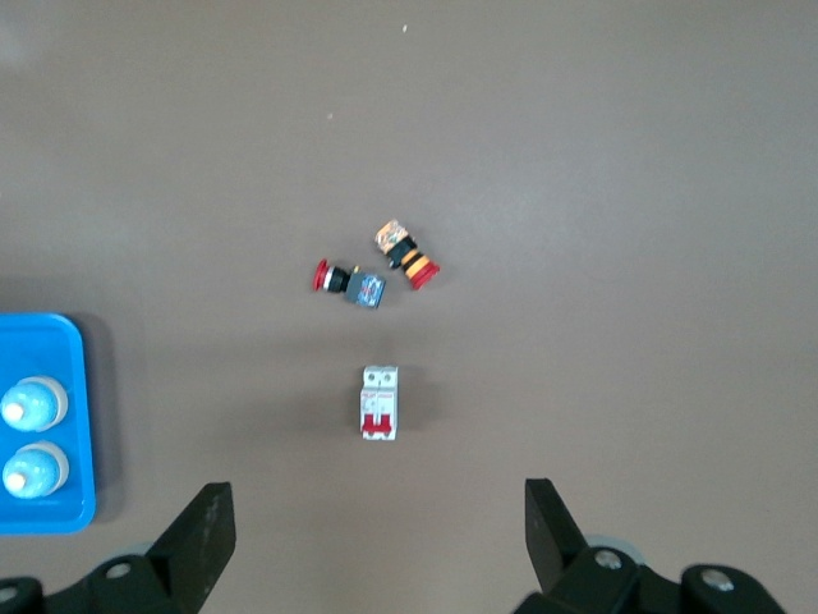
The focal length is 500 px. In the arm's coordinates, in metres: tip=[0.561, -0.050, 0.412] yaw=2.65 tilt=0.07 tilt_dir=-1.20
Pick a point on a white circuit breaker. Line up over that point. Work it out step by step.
White circuit breaker: at (380, 403)
Going straight down, the gripper lands at: (419, 335)
Gap right in the picture: about -0.041 m
Gap up in the picture: about -0.064 m
Picture right, in the arm's axes = (cos(yaw), sin(yaw)) = (cos(2.65), sin(2.65)) = (-0.882, 0.472)
Picture up, in the arm's axes = (-sin(yaw), cos(yaw)) = (-0.472, -0.882)
Move = gap right * picture right + gap up * picture up = -0.041 * (-0.882, 0.472) + (-0.064) * (-0.472, -0.882) = (0.066, 0.037) m
Target = tip + move = (0.561, -0.050) + (0.066, 0.037) = (0.627, -0.013) m
Distance to move = sqrt(0.066^2 + 0.037^2) = 0.076 m
Lined up to begin with (within 0.02 m)? 0.076 >= 0.02, so no
